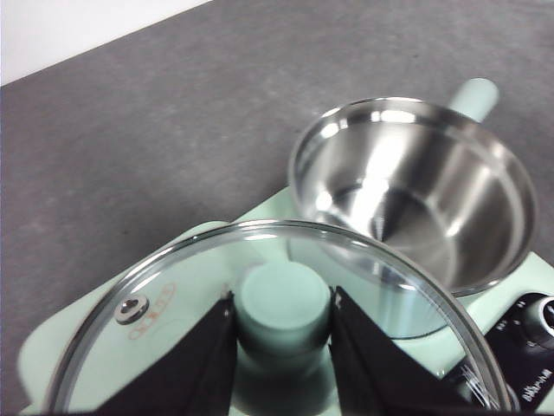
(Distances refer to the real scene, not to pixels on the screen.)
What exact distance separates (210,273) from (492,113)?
0.46m

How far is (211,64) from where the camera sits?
53.1 centimetres

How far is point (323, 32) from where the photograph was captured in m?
0.58

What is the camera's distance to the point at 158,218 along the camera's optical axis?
399mm

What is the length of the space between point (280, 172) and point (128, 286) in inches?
11.44

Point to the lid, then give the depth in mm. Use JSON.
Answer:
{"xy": [260, 320], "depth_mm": 106}

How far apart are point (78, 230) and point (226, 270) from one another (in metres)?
0.27

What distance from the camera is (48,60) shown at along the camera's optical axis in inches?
20.30

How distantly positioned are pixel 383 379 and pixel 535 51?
657 mm

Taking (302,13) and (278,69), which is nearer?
(278,69)

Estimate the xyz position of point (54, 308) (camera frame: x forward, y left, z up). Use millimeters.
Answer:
(346, 201, -87)

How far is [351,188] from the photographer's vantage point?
0.32 meters

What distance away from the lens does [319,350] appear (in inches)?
4.38

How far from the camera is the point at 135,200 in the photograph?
0.41 meters

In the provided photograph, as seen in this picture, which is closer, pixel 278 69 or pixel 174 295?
pixel 174 295

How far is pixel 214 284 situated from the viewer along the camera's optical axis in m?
0.17

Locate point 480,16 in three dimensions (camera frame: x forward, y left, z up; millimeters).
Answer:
(613, -306, 297)
